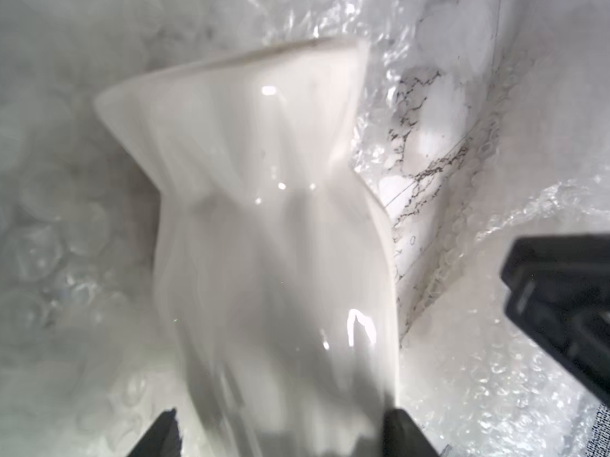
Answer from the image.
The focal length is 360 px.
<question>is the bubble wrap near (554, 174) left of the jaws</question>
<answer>No.</answer>
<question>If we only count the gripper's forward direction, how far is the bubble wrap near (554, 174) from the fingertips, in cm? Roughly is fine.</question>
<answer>Around 13 centimeters to go.</answer>
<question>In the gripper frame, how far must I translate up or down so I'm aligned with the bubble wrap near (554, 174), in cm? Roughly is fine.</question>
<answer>Shift 2 centimeters up to line up.</answer>
